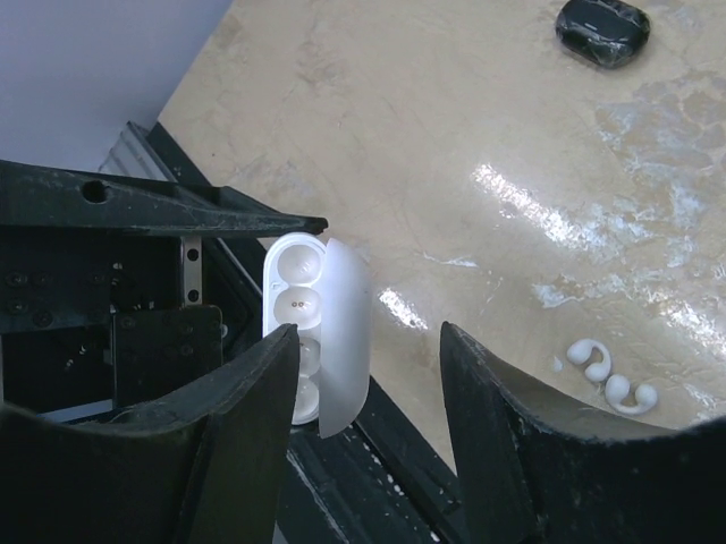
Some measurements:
How far forward is the white oval pebble-shaped case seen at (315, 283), measured from the fingertips along where the gripper points? (in meters)
Answer: 0.011m
What's the horizontal offset of the white oval pebble-shaped case from the tool tip in this view? (in meters)
Answer: 0.017m to the left
Gripper needs to go left or right to reach the white earbud seen at (618, 384)?
Answer: Right
